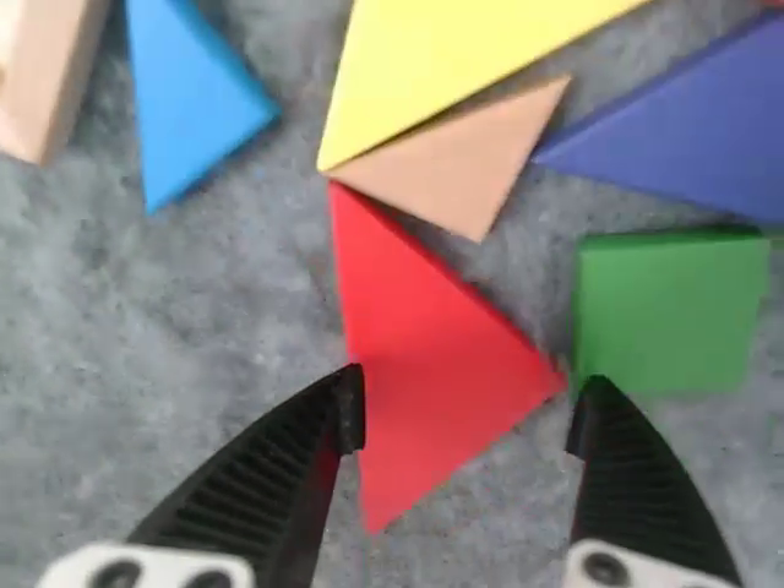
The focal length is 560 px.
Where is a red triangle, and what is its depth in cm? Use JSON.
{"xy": [429, 366], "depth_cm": 14.3}
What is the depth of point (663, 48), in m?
0.114
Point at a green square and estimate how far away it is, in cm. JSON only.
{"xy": [668, 311], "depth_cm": 13.2}
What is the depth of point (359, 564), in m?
0.177
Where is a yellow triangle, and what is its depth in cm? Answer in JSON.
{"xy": [453, 48], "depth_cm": 11.0}
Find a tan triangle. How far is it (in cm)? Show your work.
Position in the image: (461, 165)
Edge pixels: (444, 120), (492, 223)
Apparent size = √((492 - 444)² + (223 - 120)²) = 114 px
True size ≈ 2.5 cm
Depth = focal length · true size / apparent size = 560 · 2.5 / 114 = 12.3 cm
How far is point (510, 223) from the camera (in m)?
0.133
